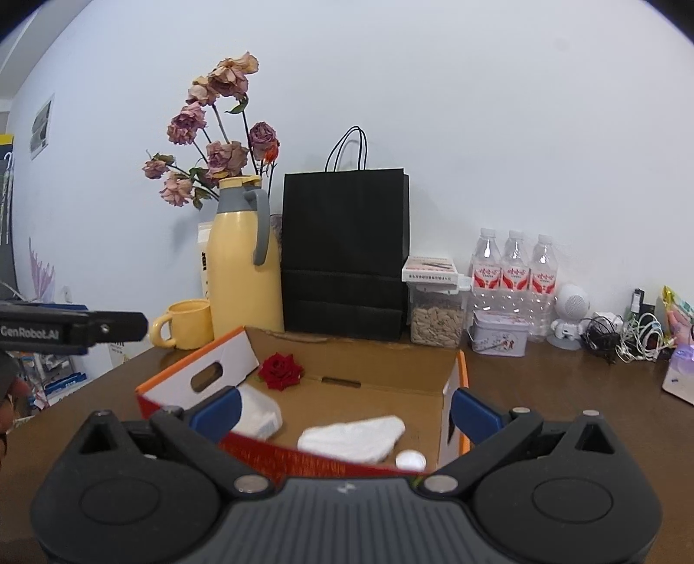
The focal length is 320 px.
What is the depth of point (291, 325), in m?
0.691
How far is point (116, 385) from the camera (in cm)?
42.3
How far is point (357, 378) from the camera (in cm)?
45.8
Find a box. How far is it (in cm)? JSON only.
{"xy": [497, 333], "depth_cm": 54.4}
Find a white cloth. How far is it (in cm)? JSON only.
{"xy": [367, 441], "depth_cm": 31.6}
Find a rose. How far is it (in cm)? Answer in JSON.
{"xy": [280, 372], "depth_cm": 44.2}
